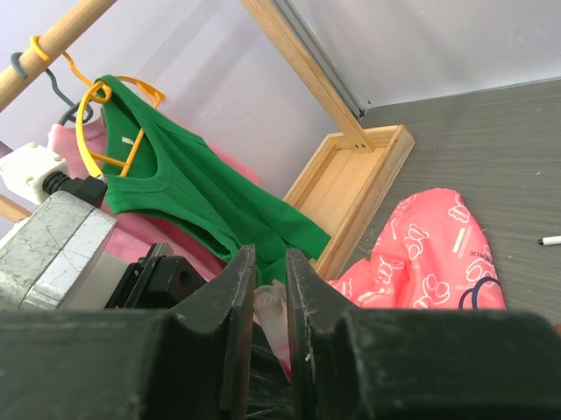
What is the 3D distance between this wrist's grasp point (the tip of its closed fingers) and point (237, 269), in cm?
3.7

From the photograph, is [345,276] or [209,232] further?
[345,276]

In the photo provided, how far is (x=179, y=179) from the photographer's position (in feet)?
1.721

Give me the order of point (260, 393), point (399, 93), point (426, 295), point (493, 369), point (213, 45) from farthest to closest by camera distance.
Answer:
point (399, 93) > point (213, 45) > point (426, 295) > point (260, 393) > point (493, 369)

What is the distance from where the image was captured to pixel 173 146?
572mm

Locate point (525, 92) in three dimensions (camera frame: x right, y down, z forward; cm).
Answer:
(45.3, -22.1, 61.8)

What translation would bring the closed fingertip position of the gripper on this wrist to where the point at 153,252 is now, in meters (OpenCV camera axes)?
(-0.064, 0.003, 0.036)

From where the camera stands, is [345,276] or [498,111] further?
[498,111]

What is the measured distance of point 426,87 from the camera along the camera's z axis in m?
0.799

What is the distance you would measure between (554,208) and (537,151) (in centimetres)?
11.6

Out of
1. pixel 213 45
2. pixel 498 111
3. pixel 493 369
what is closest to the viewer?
pixel 493 369

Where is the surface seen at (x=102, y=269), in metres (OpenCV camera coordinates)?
(-0.079, 0.026, 0.156)

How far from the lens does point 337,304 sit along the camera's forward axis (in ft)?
0.277

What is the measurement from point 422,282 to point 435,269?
0.112ft

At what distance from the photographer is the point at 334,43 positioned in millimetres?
848

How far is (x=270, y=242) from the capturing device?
27.22 inches

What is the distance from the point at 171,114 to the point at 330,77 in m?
0.448

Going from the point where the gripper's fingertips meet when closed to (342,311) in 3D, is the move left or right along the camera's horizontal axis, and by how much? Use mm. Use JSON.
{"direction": "right", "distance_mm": 18}

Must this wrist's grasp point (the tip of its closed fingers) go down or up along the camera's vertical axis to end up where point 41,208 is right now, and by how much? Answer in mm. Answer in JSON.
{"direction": "up", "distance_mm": 20}

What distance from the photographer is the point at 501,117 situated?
0.617 meters

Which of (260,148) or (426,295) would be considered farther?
(260,148)

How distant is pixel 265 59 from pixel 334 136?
0.250 meters

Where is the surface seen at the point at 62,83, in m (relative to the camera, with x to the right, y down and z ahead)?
(-0.367, -0.225, 0.586)

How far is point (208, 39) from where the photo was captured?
740mm

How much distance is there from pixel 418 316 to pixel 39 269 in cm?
11.0

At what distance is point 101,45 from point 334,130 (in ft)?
1.962

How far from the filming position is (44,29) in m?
0.578
